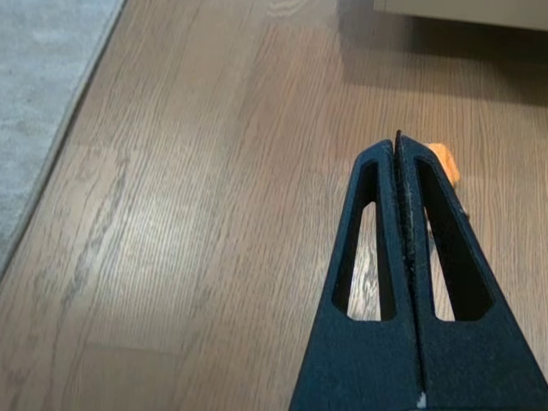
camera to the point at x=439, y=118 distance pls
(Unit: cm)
85.0 cm from the camera.

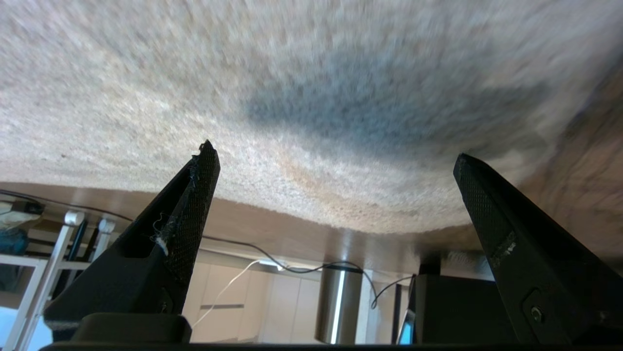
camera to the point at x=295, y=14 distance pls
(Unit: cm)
9.1 cm from the camera.

